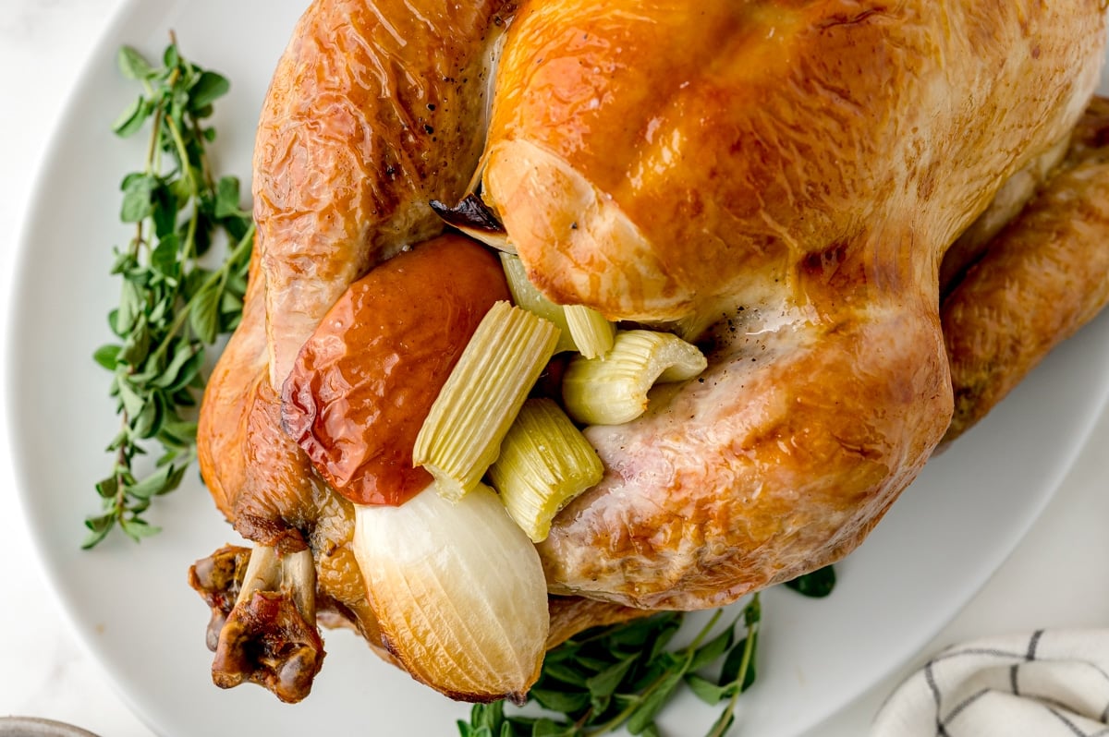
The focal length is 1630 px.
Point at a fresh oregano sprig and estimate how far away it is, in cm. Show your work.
Location: (167, 283)
Endpoints: (140, 537), (176, 44)
Size in pixels = sqrt((176 - 140)^2 + (537 - 44)^2) = 494 px
Physical size: about 19.8 cm
Depth = focal length * physical size / size in pixels = 1630 * 19.8 / 494 = 65.3 cm
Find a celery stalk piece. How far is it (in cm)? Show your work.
Location: (483, 397)
Endpoints: (437, 488), (530, 312)
Size in pixels = sqrt((530 - 437)^2 + (488 - 312)^2) = 199 px
Physical size: about 6.0 cm
Depth = focal length * physical size / size in pixels = 1630 * 6.0 / 199 = 49.1 cm
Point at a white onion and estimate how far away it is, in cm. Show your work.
Location: (456, 593)
Endpoints: (398, 506), (522, 694)
Size in pixels = sqrt((522 - 398)^2 + (694 - 506)^2) = 225 px
Physical size: about 6.9 cm
Depth = focal length * physical size / size in pixels = 1630 * 6.9 / 225 = 50.0 cm
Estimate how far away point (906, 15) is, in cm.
46.7
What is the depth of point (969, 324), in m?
0.59
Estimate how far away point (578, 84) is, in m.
0.45
